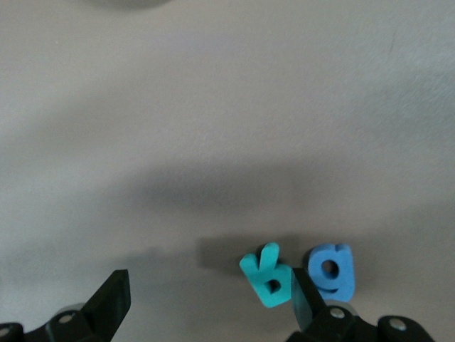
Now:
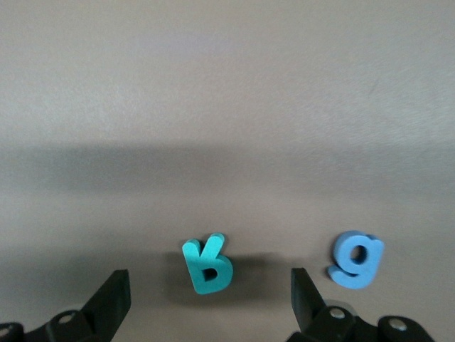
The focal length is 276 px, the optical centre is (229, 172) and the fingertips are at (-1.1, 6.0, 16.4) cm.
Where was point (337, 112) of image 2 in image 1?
[358, 85]
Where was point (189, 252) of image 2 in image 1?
[247, 267]
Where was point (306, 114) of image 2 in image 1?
[326, 98]
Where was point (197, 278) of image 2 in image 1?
[262, 292]
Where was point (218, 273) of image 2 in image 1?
[281, 284]
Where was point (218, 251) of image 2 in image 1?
[275, 261]
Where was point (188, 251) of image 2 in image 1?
[245, 266]
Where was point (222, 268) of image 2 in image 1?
[284, 277]
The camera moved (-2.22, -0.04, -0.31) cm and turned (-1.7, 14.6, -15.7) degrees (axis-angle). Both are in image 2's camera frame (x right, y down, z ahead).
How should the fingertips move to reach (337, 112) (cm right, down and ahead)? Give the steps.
Match in image 1: (358, 85)
Lens distortion: small
Corrected for the turn = (358, 85) rotated by (1.7, -14.6, 15.7) degrees = (299, 110)
Shift in x = 299 − 337 = -38 px
Pixels from centre = 299 − 229 = 70 px
Depth = (focal length × move right − pixels from centre × move ahead) / shift = (276 × (-2.22) − 70 × (-0.31)) / (-38) = (-612.72 − (-21.7)) / (-38) = -591.02 / (-38) = 15.6 cm
Right of the camera = (x − centre x) × depth / focal length = (337 − 229) × 15.6 / 276 = 6.1 cm
Down from the camera = (y − centre y) × depth / focal length = (112 − 172) × 15.6 / 276 = -3.4 cm
Offset = (right, down, depth) − fingertips = (6.1, -3.4, 15.6) − (-1.1, 6.0, 16.4) = (7.2, -9.4, -0.8) cm
Would the fingertips close on that exact spot? no
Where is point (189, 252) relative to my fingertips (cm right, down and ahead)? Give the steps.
Match in image 1: (247, 267)
Lens distortion: small
Corrected for the turn = (247, 267) rotated by (1.7, -14.6, 15.7) degrees = (151, 252)
Shift in x = 151 − 189 = -38 px
Pixels from centre = 151 − 229 = -78 px
Depth = (focal length × move right − pixels from centre × move ahead) / shift = (276 × (-2.22) − (-78) × (-0.31)) / (-38) = (-612.72 − 24.18) / (-38) = -636.9 / (-38) = 16.8 cm
Right of the camera = (x − centre x) × depth / focal length = (189 − 229) × 16.8 / 276 = -2.4 cm
Down from the camera = (y − centre y) × depth / focal length = (252 − 172) × 16.8 / 276 = 4.9 cm
Offset = (right, down, depth) − fingertips = (-2.4, 4.9, 16.8) − (-1.1, 6.0, 16.4) = (-1.3, -1.1, 0.4) cm
Would the fingertips close on that exact spot? maybe
